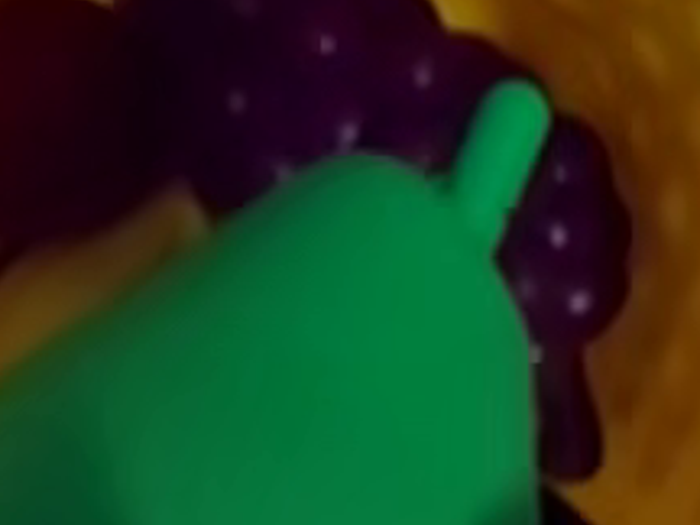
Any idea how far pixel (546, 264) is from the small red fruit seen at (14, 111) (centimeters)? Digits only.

10.7

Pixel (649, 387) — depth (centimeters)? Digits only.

24.2

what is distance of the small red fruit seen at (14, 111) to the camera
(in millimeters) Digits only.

235

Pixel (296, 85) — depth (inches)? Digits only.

9.0

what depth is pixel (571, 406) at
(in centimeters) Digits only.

25.5

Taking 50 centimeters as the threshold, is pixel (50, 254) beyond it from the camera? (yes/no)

no

